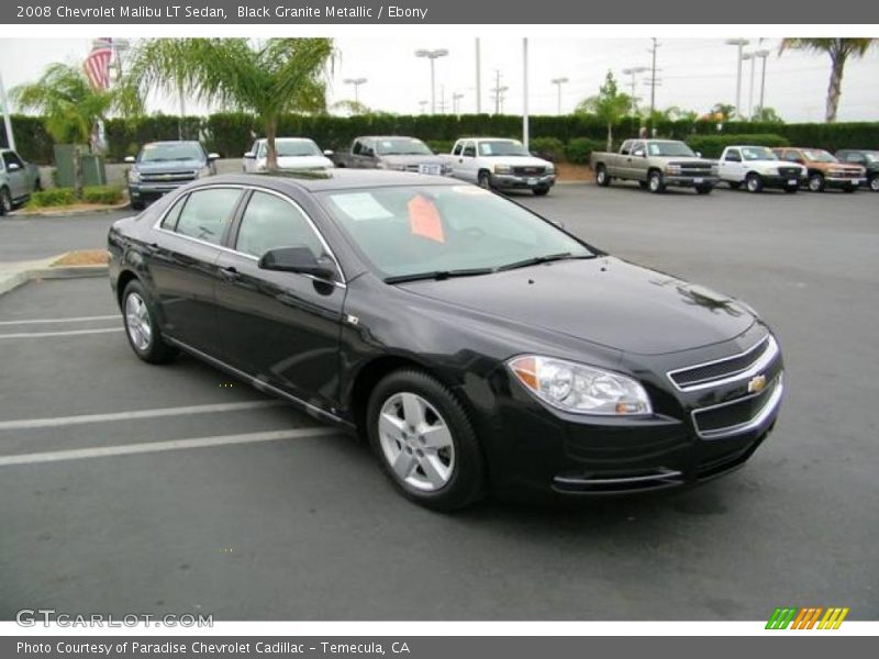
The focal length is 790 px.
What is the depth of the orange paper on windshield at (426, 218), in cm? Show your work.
Edge pixels: (419, 194), (429, 239)
Real span: about 27.7 cm
Span in the image = sqrt((429 - 419)^2 + (239 - 194)^2) = 46 px
Depth = focal length * real span / span in the image = 790 * 27.7 / 46 = 475.7 cm
